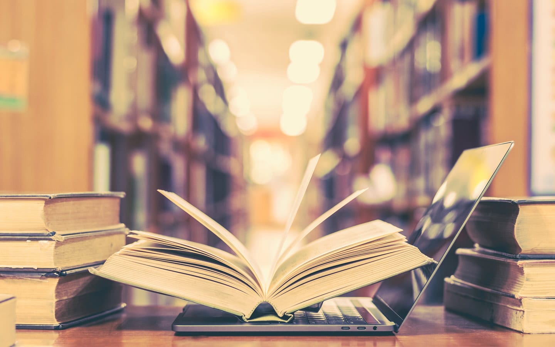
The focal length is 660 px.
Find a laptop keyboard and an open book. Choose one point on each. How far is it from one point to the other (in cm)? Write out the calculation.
Laptop keyboard: at (337, 314), depth ≈ 66.4 cm
Open book: at (244, 275), depth ≈ 61.7 cm
Difference across the image ≈ 10.1 cm
Depth difference = 66.4 - 61.7 = 4.7 cm
Distance = √(difference across the image² + depth difference²) = √(10.1² + 4.7²) = 11.1 cm
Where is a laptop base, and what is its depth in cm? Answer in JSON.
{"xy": [296, 327], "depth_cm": 61.8}
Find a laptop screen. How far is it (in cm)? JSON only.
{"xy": [441, 224], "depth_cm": 65.6}
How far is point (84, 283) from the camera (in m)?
0.662
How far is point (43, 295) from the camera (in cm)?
62.7
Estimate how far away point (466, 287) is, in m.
0.700
